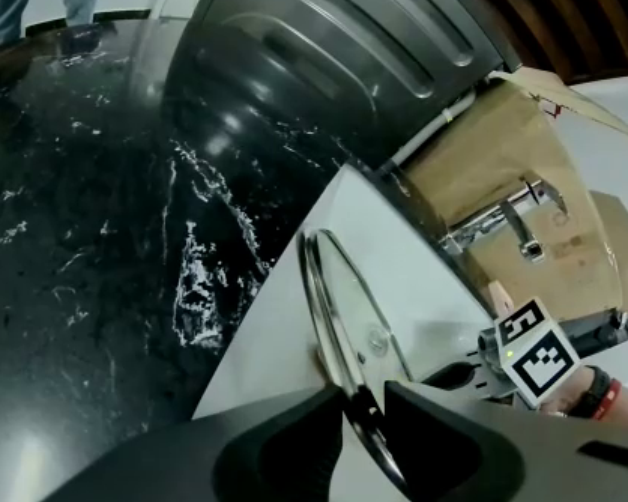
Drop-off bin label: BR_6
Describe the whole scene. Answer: A glossy black surface with white marble-like veining fills the left side, next to a white surface in the middle. A dark molded piece stands at the top, and brown cardboard with a shiny metal fixture is at the right. A second device carrying a cube with black-and-white markers is near a person's wrist at the lower right.
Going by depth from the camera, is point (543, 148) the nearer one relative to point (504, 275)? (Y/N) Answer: Y
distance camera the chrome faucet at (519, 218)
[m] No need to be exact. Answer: 0.22 m
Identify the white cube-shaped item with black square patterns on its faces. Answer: It is a cube with printed fiducial markers.
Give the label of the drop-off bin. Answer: The drop-off bin label is BR_6.
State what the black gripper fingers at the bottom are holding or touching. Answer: They are gripping a thin, rounded object with a shiny metal rim.
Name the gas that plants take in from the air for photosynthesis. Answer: Plants take in carbon dioxide for photosynthesis.
